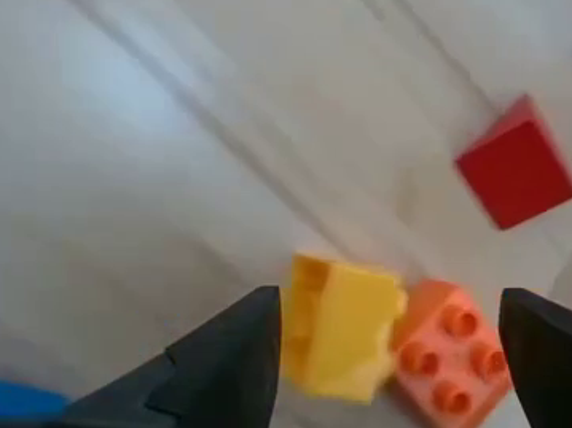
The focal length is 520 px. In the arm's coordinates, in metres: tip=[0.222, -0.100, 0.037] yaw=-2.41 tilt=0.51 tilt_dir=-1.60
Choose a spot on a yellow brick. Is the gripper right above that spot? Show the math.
Yellow brick: at (338, 325)
Going straight down, the gripper lands at: (373, 298)
Offset right in the picture ≈ -0.008 m
Offset up in the picture ≈ -0.006 m
Picture right, in the arm's axes = (cos(yaw), sin(yaw)) = (cos(-2.41), sin(-2.41)) = (-0.744, -0.668)
Picture up, in the arm's axes = (-sin(yaw), cos(yaw)) = (0.668, -0.744)
Move = offset right × picture right + offset up × picture up = -0.008 × (-0.744, -0.668) + (-0.006) × (0.668, -0.744) = (0.002, 0.010) m
Target = tip + move = (0.222, -0.100) + (0.002, 0.010) = (0.224, -0.090) m
Length of the move = √(0.002² + 0.010²) = 0.010 m
Lined up (within 0.02 m)? 0.010 < 0.02, so yes
